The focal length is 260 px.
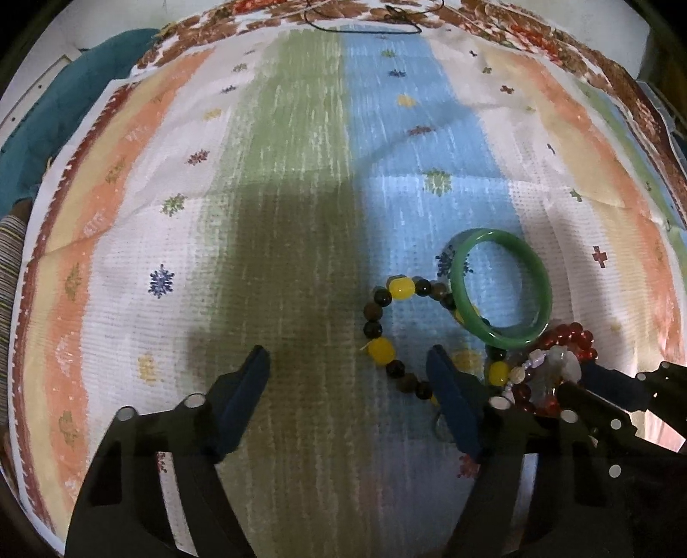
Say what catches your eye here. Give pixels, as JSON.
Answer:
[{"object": "yellow bead bracelet", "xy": [384, 342]}]

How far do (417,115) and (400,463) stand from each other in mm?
256

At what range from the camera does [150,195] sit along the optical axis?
169 mm

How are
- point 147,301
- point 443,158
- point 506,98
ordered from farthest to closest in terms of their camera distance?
1. point 506,98
2. point 443,158
3. point 147,301

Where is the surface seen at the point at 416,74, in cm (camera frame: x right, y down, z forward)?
(7.6, -23.4, 22.0)

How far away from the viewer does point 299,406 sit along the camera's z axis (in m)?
0.121

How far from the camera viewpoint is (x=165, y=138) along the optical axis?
19.6 centimetres

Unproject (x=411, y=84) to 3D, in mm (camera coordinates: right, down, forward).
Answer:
(66, -207, 212)

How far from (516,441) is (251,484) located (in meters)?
0.126

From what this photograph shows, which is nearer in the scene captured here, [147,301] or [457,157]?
[147,301]

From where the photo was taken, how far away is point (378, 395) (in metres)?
0.124

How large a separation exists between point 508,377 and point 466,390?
6.4 cm

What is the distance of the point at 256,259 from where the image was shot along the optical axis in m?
0.149

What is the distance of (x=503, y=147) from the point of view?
17.6cm

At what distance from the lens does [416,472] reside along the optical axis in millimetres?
108

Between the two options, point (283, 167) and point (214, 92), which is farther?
point (214, 92)

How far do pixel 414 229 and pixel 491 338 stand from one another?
0.255 feet

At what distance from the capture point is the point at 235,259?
0.149 metres
